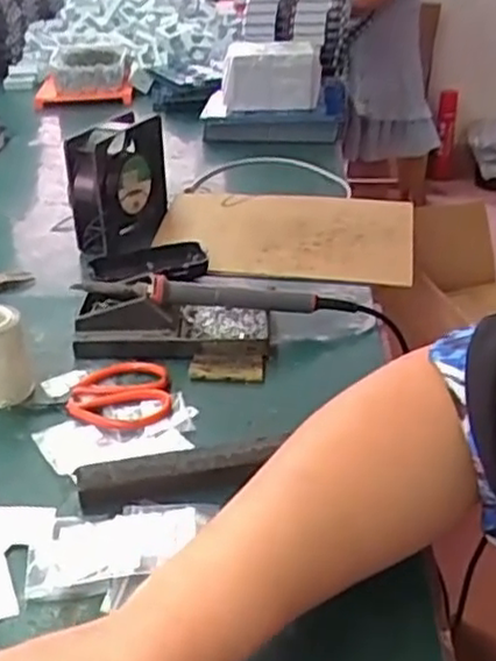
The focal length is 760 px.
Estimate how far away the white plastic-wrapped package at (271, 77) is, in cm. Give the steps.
Endpoints: (222, 77), (321, 77)
Actual size ≈ 13.5 cm
Size in the image = 321 − 222 = 99 px
Distance = focal length × actual size / size in the image = 760 × 13.5 / 99 = 103.6 cm
